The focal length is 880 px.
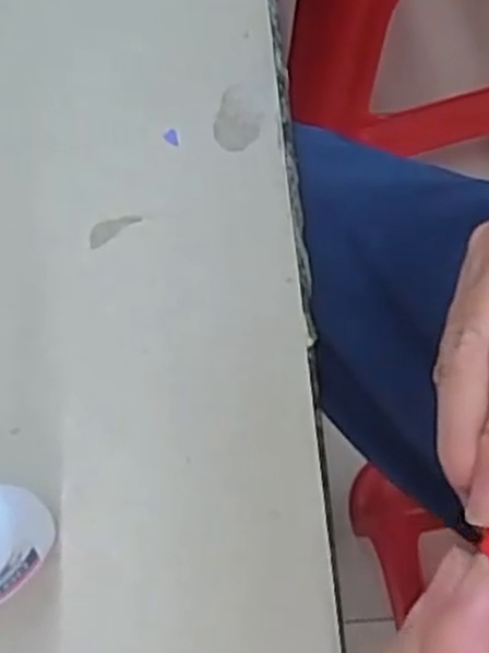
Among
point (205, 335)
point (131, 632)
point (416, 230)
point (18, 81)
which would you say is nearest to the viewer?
point (131, 632)

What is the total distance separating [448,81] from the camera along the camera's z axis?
49.67 inches

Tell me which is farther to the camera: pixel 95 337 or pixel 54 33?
pixel 54 33

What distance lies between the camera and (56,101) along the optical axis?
0.309 m

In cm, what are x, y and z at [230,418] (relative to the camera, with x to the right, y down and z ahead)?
(-0.4, 2.8, 27.5)

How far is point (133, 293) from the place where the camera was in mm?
284

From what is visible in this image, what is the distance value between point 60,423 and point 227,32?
15.3cm

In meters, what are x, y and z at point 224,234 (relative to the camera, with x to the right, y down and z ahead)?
(-0.007, -0.031, 0.290)

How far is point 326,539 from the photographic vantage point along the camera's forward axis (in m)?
0.262

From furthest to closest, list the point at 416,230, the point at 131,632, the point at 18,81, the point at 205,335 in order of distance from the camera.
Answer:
1. the point at 416,230
2. the point at 18,81
3. the point at 205,335
4. the point at 131,632

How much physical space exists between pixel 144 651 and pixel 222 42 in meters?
0.204

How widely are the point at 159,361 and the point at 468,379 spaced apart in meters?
0.102

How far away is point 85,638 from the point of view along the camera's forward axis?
25.5 cm

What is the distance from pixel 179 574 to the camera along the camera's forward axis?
261mm

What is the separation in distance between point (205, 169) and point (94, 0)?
8.5cm

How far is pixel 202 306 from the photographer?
0.283m

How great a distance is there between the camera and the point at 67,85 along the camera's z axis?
0.312 m

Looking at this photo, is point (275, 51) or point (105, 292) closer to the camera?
point (105, 292)

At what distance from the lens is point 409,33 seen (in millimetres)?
1183

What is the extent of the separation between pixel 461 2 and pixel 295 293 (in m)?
1.017

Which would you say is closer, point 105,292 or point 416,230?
point 105,292

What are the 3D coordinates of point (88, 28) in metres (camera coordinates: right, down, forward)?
(-0.058, -0.111, 0.319)

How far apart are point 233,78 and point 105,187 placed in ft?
0.202
